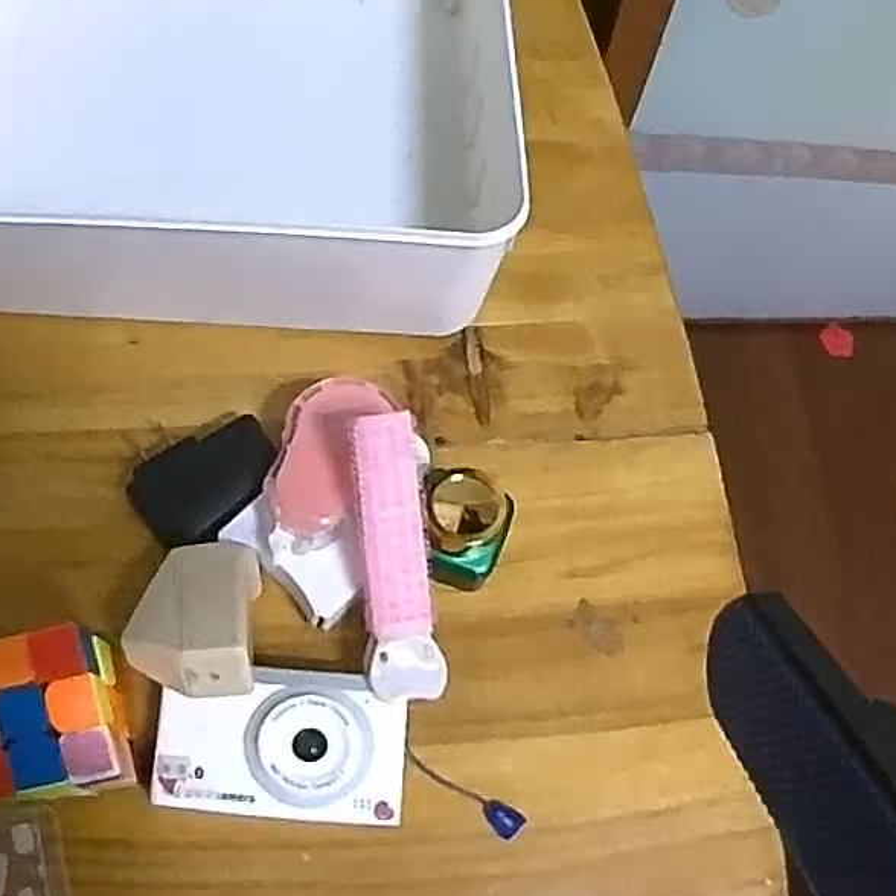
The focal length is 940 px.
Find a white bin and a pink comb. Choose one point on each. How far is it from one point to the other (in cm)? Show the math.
White bin: pixel (165, 98), depth ≈ 47.7 cm
Pink comb: pixel (401, 663), depth ≈ 30.8 cm
Gap across the image ≈ 26.0 cm
Depth gap = 47.7 − 30.8 = 16.9 cm
Straight-line distance = √(gap across the image² + depth gap²) = √(26.0² + 16.9²) = 31.0 cm
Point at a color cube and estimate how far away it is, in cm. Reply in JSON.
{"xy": [38, 718], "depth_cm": 27.5}
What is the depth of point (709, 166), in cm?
88.8
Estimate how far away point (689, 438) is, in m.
0.383
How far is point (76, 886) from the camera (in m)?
0.293
